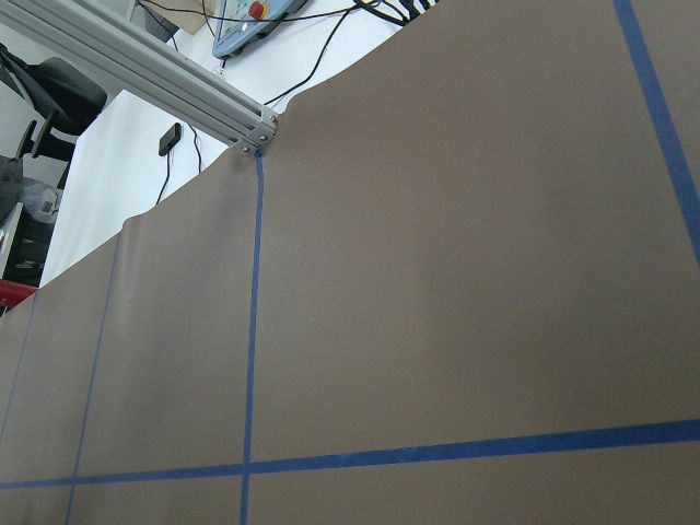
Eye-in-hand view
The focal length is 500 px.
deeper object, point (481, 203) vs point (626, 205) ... point (481, 203)
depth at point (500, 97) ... 40.0 centimeters
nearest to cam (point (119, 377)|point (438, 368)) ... point (438, 368)
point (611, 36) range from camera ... 34.9 centimeters
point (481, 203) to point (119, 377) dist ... 57.7 centimeters
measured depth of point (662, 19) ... 32.8 centimeters
